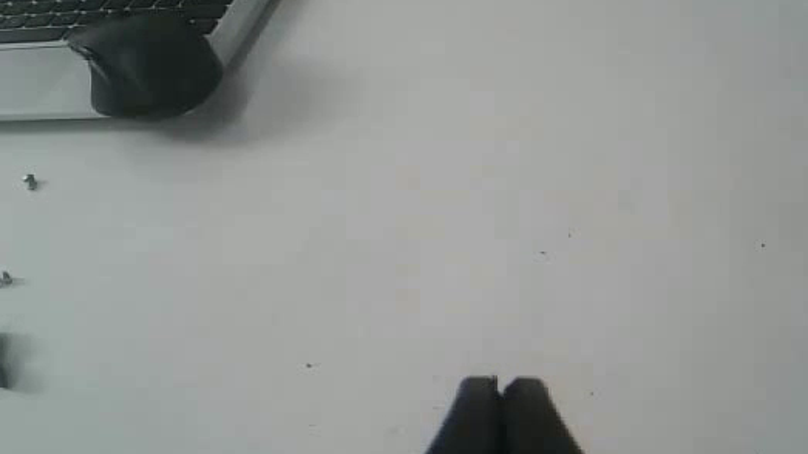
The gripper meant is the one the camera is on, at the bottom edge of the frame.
Operator: how far do I still have to push forward to be even with the black mouse
Robot: ~29.0 centimetres
Operator: Does the end effector need a leftward or rightward shift to align with the black mouse?
Robot: Left
Operator: Where is the black mouse vertically relative to where my hand is pointing, in the wrist camera image?
Robot: Up by 1.2 centimetres
